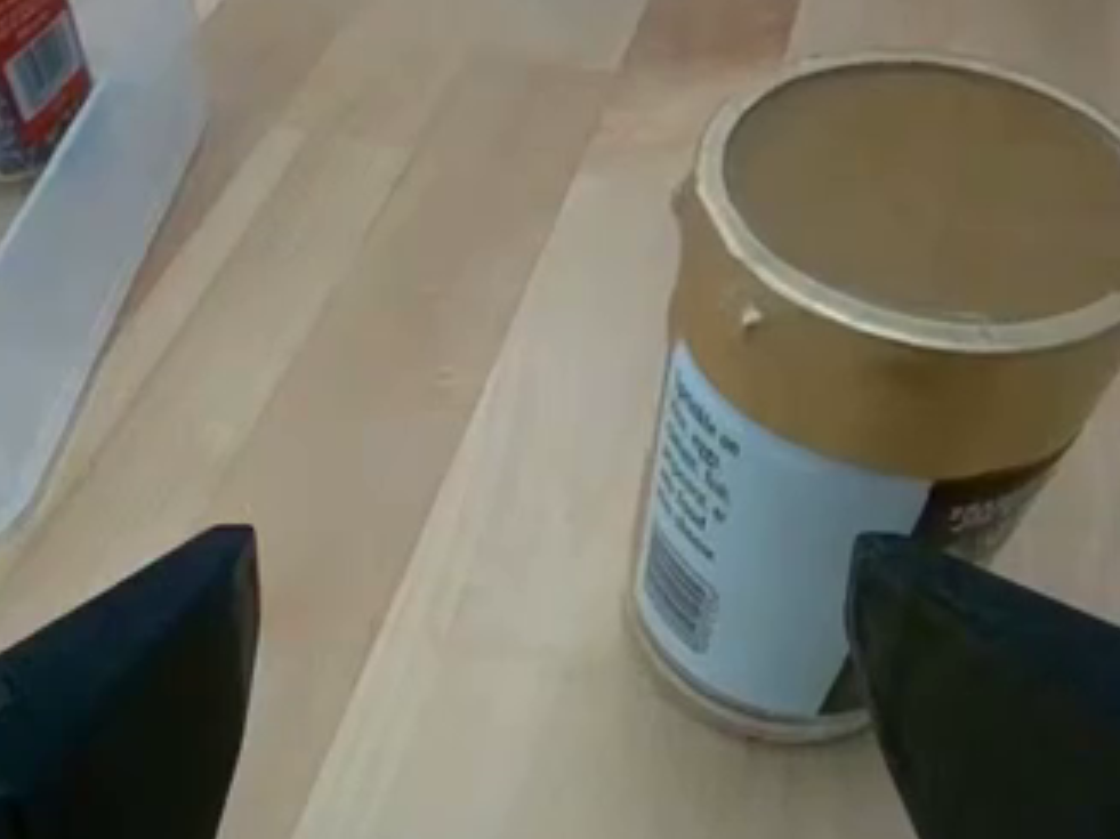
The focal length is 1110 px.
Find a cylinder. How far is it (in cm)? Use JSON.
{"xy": [933, 227], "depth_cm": 13.8}
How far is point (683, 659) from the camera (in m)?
0.20
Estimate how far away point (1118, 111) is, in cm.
31.6
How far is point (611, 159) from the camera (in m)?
0.31
